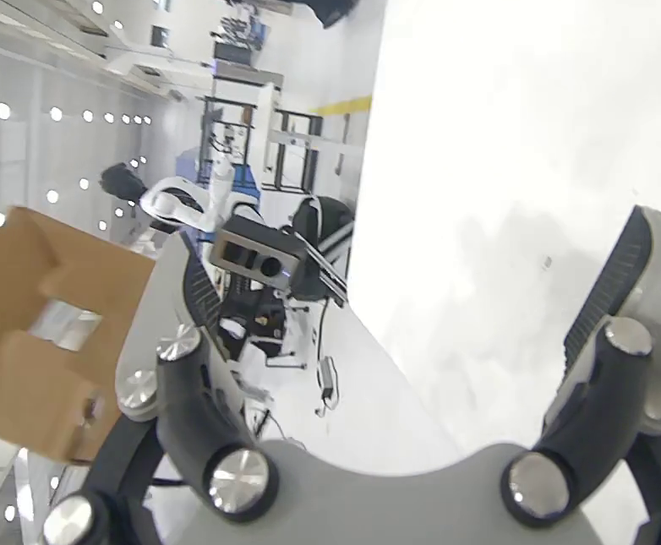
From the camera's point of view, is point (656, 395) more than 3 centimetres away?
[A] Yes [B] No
[A]

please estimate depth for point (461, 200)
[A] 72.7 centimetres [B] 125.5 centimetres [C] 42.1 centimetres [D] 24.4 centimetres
[C]

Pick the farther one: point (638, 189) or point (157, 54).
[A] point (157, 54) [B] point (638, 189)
[A]

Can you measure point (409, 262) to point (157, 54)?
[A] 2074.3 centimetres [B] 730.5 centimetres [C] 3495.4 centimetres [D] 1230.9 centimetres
[B]

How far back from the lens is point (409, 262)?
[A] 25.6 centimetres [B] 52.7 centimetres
[B]

